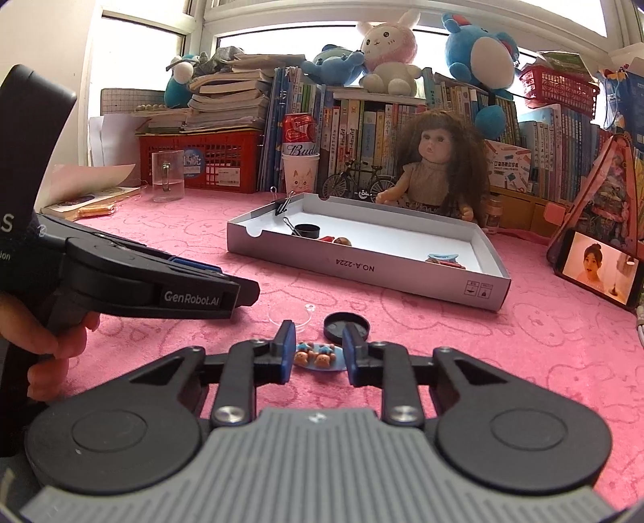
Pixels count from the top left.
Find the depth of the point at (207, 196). 61.5 centimeters, roughly.
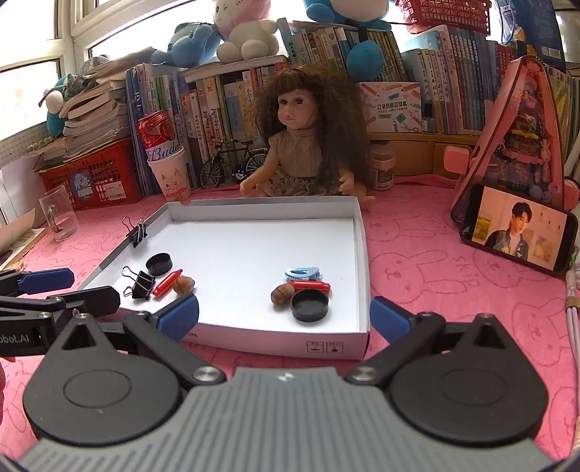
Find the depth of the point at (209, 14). 52.7 centimeters, roughly.
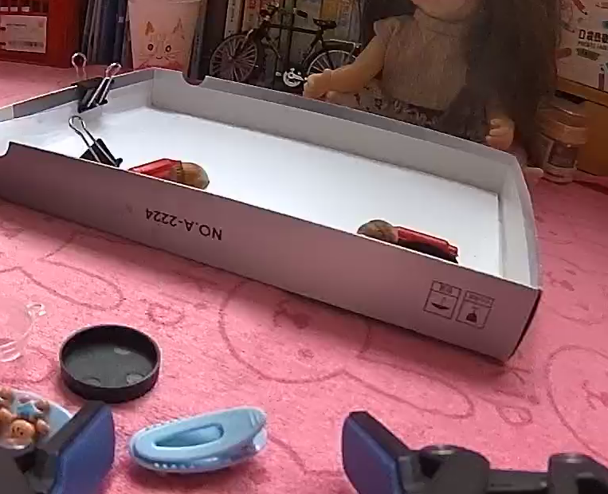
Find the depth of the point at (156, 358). 19.3 centimeters, roughly.
